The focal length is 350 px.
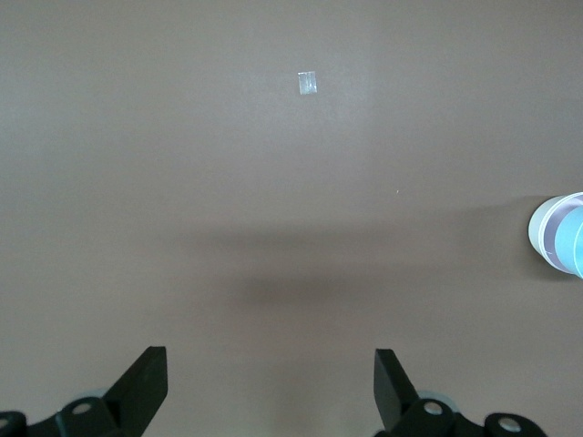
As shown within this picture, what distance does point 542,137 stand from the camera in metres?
0.508

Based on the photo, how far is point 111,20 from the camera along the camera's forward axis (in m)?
0.489

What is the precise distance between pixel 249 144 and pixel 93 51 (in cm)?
25.5

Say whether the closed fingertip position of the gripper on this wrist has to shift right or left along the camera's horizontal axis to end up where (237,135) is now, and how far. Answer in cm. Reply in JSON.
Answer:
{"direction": "left", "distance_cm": 7.3}

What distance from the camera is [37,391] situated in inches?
24.18

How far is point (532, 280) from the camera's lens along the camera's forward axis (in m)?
0.551

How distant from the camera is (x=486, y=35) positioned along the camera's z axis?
48.0cm

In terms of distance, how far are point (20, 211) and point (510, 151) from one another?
754 millimetres

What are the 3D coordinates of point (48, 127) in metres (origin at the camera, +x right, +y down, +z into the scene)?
(-0.367, -0.141, 0.522)

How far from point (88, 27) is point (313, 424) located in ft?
2.348

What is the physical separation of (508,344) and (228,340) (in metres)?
0.459

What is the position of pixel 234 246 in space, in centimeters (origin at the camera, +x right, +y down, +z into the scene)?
(-9.3, 3.7, 55.3)

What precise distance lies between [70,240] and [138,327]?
0.582ft

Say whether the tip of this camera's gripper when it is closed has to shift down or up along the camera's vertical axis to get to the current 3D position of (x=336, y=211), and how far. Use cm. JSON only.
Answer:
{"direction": "up", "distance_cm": 7.9}

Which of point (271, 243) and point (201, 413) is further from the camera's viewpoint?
point (201, 413)

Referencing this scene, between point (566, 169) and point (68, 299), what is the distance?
2.640 ft

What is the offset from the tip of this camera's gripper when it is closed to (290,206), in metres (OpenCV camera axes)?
(0.004, -0.087, 0.374)

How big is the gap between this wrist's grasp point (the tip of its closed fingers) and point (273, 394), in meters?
0.496

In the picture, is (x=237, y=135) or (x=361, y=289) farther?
(x=361, y=289)

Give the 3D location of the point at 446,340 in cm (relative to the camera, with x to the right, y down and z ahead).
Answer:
(24.8, 19.3, 57.1)

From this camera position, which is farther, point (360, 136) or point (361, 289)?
point (361, 289)

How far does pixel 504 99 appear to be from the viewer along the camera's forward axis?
1.633 feet

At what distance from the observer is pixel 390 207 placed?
0.534 m

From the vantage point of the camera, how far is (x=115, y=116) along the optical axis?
517 mm

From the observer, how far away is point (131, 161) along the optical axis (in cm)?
53.0
